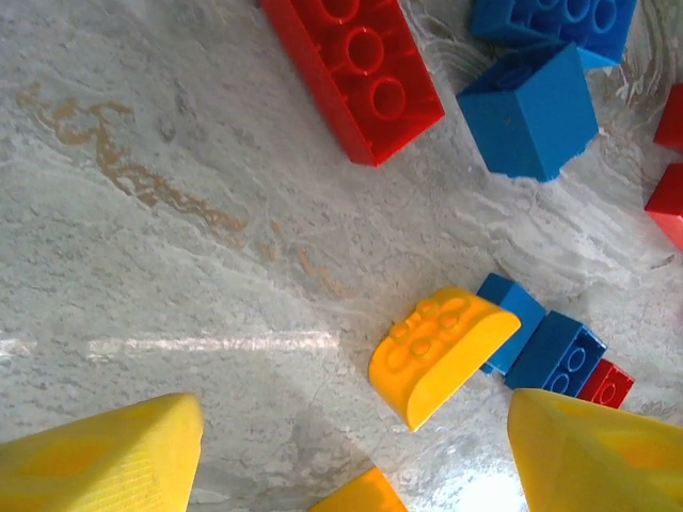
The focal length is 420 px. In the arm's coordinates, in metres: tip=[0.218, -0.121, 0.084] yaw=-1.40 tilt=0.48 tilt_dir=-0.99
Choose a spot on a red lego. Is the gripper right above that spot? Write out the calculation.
Red lego: pixel (352, 48)
Spot straight below the gripper: (267, 304)
Error right in the image ≈ 0.026 m
Error up in the image ≈ 0.087 m
Image right, in the arm's axes = (cos(yaw), sin(yaw)) = (cos(-1.40), sin(-1.40)) = (0.170, -0.985)
Image up, in the arm's axes = (-sin(yaw), cos(yaw)) = (0.985, 0.170)
Move = error right × image right + error up × image up = 0.026 × (0.170, -0.985) + 0.087 × (0.985, 0.170) = (0.090, -0.011) m
Target = tip + move = (0.218, -0.121) + (0.090, -0.011) = (0.308, -0.132) m
Length of the move = √(0.090² + (-0.011)²) = 0.091 m
Lined up (within 0.02 m)? 0.091 ≥ 0.02, so no
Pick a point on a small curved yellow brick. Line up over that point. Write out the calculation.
Small curved yellow brick: pixel (430, 352)
Spot straight below the gripper: (267, 304)
Error right in the image ≈ 0.056 m
Error up in the image ≈ -0.020 m
Image right, in the arm's axes = (cos(yaw), sin(yaw)) = (cos(-1.40), sin(-1.40)) = (0.170, -0.985)
Image up, in the arm's axes = (-sin(yaw), cos(yaw)) = (0.985, 0.170)
Move = error right × image right + error up × image up = 0.056 × (0.170, -0.985) + (-0.020) × (0.985, 0.170) = (-0.010, -0.059) m
Target = tip + move = (0.218, -0.121) + (-0.010, -0.059) = (0.208, -0.180) m
Length of the move = √((-0.010)² + (-0.059)²) = 0.060 m
Lined up before moving (within 0.02 m)? 0.060 ≥ 0.02, so no
